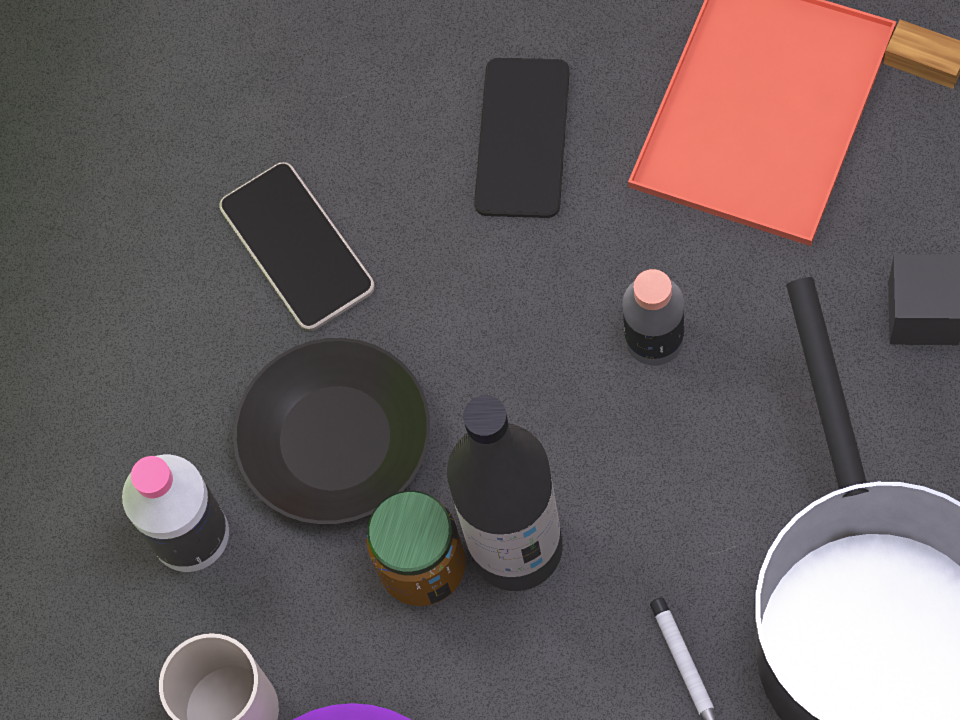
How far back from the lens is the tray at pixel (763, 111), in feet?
~6.4ft
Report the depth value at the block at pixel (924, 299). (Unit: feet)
~6.0ft
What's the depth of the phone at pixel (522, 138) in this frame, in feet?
~6.5ft
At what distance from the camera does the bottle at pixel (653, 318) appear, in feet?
~5.9ft
